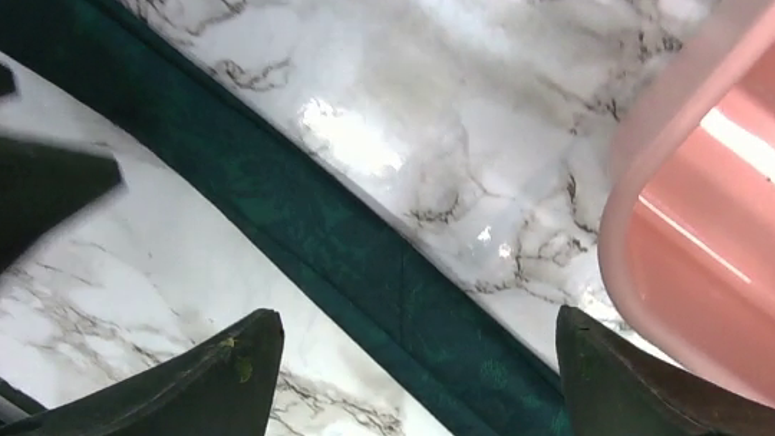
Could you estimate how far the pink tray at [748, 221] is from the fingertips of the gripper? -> It's 120 mm.
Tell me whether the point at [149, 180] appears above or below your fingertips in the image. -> The point at [149, 180] appears above the fingertips in the image.
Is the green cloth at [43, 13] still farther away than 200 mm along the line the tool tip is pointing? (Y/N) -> N
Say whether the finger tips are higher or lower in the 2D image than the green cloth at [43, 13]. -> The finger tips are lower in the 2D image.
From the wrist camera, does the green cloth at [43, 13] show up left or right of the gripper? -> It's left for the green cloth at [43, 13].
